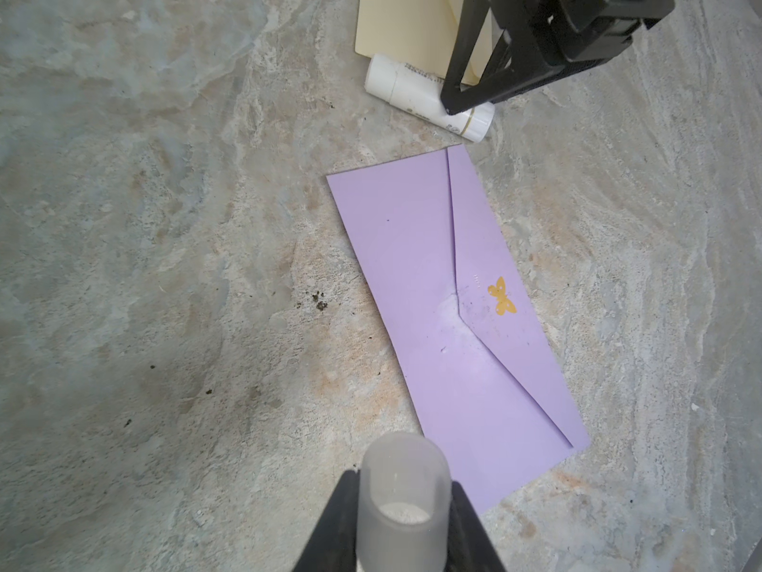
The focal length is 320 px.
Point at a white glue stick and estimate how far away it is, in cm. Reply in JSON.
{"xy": [416, 94], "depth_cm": 22.9}
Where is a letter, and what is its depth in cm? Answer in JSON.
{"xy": [406, 35], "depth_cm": 24.9}
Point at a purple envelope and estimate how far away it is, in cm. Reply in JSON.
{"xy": [445, 306], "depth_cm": 21.5}
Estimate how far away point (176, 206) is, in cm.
19.1
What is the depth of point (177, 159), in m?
0.196
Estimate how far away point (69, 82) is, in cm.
18.9
